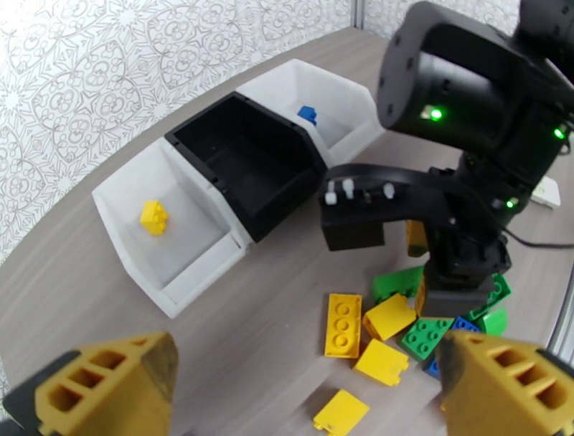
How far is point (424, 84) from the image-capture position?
0.107 meters

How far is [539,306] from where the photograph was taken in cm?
26.0

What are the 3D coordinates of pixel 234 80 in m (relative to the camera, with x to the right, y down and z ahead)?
(-0.132, -0.261, 0.564)

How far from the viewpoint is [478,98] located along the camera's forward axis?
10.8 centimetres

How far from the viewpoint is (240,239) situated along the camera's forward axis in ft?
0.986

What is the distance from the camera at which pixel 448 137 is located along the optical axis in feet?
0.402

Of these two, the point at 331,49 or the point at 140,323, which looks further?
the point at 331,49

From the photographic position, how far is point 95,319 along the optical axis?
29.0cm

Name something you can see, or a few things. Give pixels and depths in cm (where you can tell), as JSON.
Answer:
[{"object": "white bin", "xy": [129, 237]}, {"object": "black bin", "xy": [245, 158], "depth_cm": 42.1}, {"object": "table", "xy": [273, 301], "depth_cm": 30.3}]

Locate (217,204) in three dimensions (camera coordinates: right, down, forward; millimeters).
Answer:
(-80, -4, 288)

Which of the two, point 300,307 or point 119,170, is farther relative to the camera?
point 119,170

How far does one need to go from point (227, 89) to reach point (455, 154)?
1.410 feet

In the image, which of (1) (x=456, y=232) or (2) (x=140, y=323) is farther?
(2) (x=140, y=323)

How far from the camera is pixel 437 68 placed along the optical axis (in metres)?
0.104

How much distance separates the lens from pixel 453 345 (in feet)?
0.266

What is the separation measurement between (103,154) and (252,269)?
39.4 centimetres

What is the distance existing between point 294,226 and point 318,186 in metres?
0.054

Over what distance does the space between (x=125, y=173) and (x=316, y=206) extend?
244 millimetres
